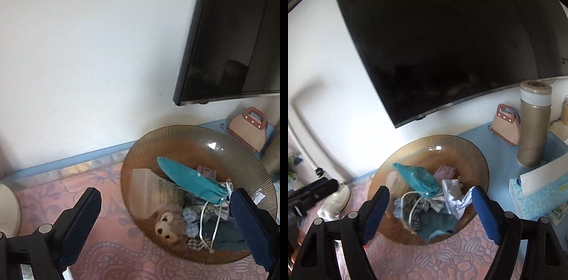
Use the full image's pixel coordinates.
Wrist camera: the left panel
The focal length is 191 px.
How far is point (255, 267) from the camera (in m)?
0.241
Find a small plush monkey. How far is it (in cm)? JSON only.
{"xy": [166, 224], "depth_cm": 22.7}
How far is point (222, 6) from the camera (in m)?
0.203
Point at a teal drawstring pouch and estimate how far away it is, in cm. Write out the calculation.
Position in the image: (191, 179)
Edge pixels: (186, 191), (196, 170)
Size in pixels = sqrt((196 - 186)**2 + (191 - 170)**2) = 23 px
Real size ~ 3.5 cm
Distance = focal length * real size / size in pixels = 191 * 3.5 / 23 = 29.1 cm
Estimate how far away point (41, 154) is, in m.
0.318
